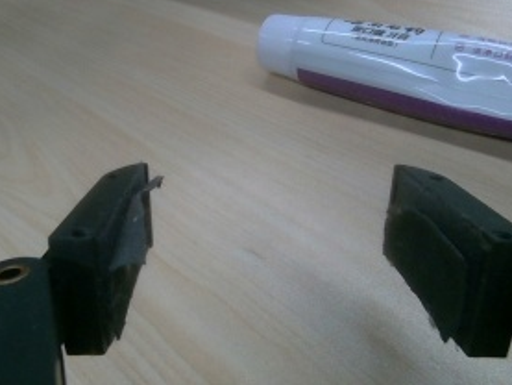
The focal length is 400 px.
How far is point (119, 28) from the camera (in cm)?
26.6
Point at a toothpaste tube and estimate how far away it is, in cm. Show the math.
Location: (451, 71)
Opposite edges: (436, 122), (452, 34)
Size in pixels = sqrt((452 - 436)^2 + (122 - 34)^2) = 89 px
Actual size ≈ 3.4 cm
Distance = focal length * actual size / size in pixels = 400 * 3.4 / 89 = 15.3 cm
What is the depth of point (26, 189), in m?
0.198
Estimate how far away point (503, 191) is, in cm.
14.5
